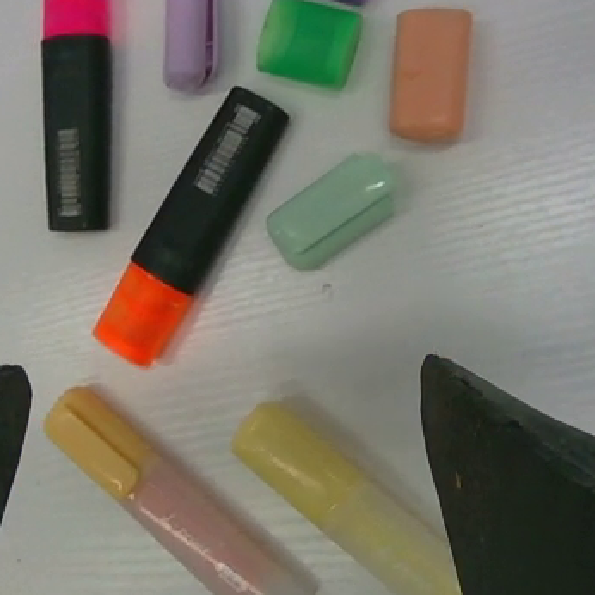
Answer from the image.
Quick sanity check: is the green pen cap located at (308, 42) closer than 6 cm to the end effector tips? (Y/N)
N.
How far off is the orange cap located at (136, 325) from the hand's fingertips? Measure in centimetres. Leave out the unit.
10.1
